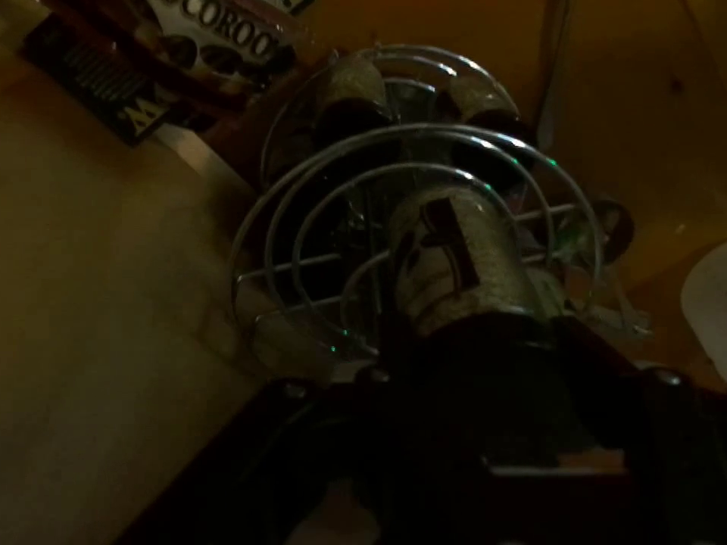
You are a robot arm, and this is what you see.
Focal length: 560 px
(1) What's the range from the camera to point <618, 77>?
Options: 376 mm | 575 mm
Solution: 376 mm
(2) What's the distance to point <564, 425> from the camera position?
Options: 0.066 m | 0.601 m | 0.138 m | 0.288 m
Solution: 0.138 m
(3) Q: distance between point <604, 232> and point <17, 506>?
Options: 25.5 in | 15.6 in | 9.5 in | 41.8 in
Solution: 15.6 in
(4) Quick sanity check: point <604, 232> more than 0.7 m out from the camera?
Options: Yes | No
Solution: No
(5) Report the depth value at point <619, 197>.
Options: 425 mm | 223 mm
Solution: 425 mm
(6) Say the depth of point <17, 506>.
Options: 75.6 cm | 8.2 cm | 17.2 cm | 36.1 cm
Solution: 17.2 cm
